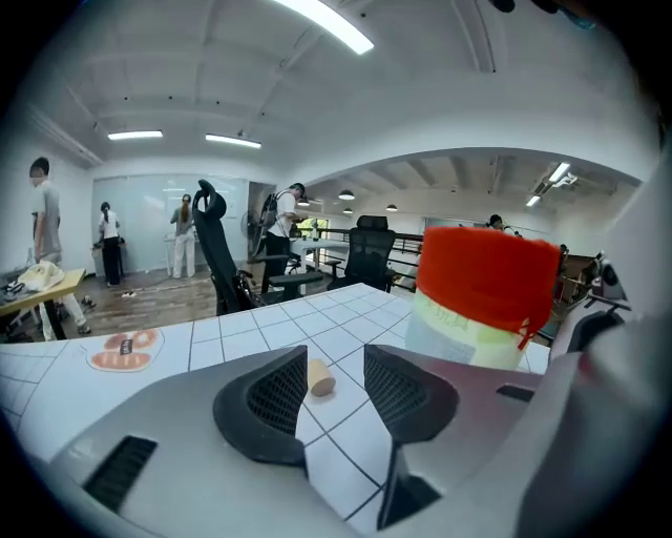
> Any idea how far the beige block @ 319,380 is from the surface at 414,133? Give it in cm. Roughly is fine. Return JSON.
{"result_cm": 278}
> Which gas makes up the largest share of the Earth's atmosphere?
Nitrogen
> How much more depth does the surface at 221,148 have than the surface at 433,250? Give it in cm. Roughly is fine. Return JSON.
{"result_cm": 285}
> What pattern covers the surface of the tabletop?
A grid of dark lines
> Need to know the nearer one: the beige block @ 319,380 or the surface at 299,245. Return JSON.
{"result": "beige block @ 319,380"}
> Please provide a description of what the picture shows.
A wide-angle view from a gripper shows its two dark jaws over a white tabletop with a few objects on it, while several people stand in a large room with office chairs and ceiling lights.
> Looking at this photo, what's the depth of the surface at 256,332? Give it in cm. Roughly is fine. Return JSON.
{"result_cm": 25}
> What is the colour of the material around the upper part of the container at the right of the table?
The material is bright orange-red.
